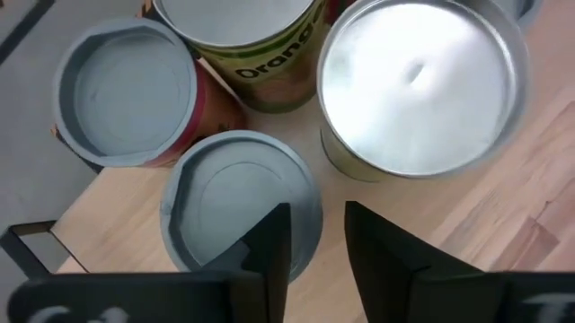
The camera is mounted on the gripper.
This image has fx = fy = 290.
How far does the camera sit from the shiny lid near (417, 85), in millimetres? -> 94 millimetres
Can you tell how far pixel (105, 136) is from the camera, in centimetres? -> 12.7 centimetres
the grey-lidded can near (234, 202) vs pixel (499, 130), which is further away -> the grey-lidded can near (234, 202)
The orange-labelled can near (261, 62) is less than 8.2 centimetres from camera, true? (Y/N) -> N
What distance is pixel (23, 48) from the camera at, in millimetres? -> 1323 millimetres
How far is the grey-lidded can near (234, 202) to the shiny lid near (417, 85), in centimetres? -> 7.7 centimetres
